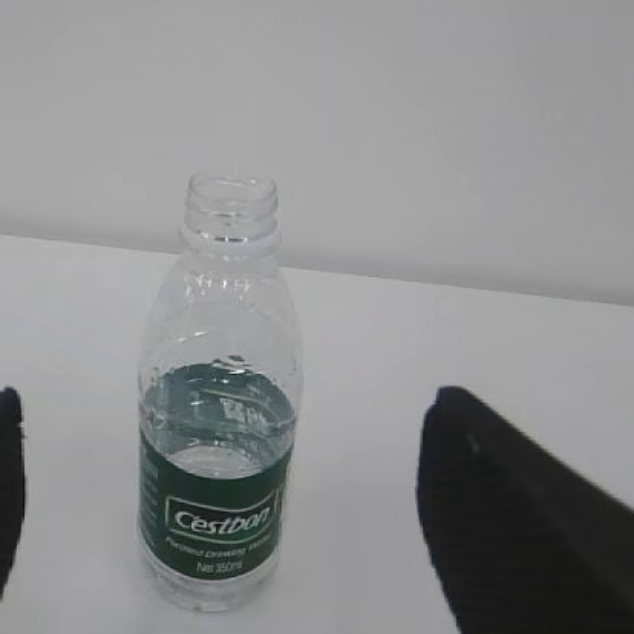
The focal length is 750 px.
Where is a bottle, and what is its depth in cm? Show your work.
Location: (222, 346)
Edges: (140, 392), (300, 392)
Span in pixels = 300 − 140 = 160 px
True span ≈ 5.6 cm
Distance from the camera = focal length × true span / span in pixels = 750 × 5.6 / 160 = 26.2 cm
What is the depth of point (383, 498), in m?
0.352
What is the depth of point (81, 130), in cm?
52.1
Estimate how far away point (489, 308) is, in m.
0.494
